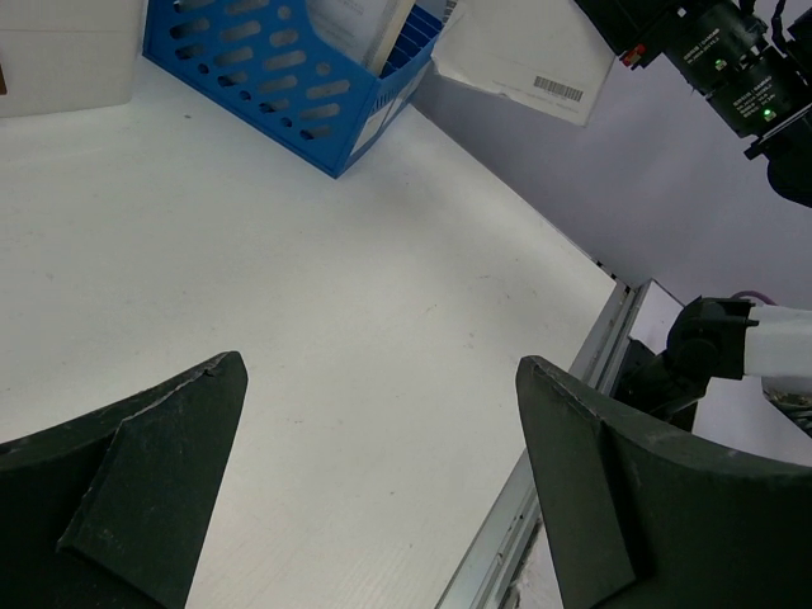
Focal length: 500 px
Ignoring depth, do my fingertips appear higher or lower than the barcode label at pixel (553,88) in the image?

lower

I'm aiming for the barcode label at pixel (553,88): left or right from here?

right

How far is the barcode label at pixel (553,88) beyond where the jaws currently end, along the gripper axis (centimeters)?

39.7

